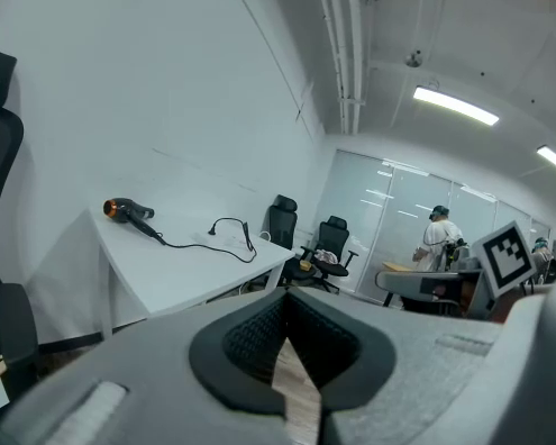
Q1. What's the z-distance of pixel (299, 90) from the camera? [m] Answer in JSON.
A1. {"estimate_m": 1.54}

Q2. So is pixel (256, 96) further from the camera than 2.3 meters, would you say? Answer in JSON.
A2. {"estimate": false}

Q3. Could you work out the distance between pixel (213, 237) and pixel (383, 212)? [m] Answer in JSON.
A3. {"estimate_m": 2.74}

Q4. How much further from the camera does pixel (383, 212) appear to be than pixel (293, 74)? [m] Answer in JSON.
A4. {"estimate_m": 1.21}

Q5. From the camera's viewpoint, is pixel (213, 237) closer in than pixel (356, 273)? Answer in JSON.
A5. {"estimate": true}

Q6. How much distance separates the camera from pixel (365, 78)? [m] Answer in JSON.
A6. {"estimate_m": 1.76}

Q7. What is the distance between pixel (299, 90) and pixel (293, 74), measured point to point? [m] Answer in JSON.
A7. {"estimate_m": 0.23}

